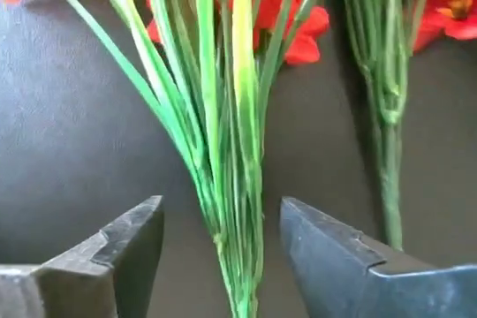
Determine the lateral and vertical displacement of the end effector required to align it with the petal at pixel (x=301, y=53) in the end effector's frame.
A. right: 2.7 cm, then down: 5.7 cm
B. left: 2.7 cm, then down: 5.7 cm
C. right: 2.7 cm, then up: 5.7 cm
D. left: 2.7 cm, then up: 5.7 cm

C

Determine the lateral and vertical displacement of the end effector required to align it with the red flower at pixel (x=450, y=16) in the end effector's frame.
A. left: 8.3 cm, then up: 7.0 cm
B. left: 8.3 cm, then down: 7.0 cm
C. right: 8.3 cm, then down: 7.0 cm
D. right: 8.3 cm, then up: 7.0 cm

D

Along the direction of approach, how far does the petal at pixel (x=301, y=53) lie ahead of the tips?
A. 1.3 cm
B. 5.9 cm
C. 2.8 cm

A

By how much should the gripper move forward to bring its tips level with the red flower at pixel (x=450, y=16)?

2.1 cm

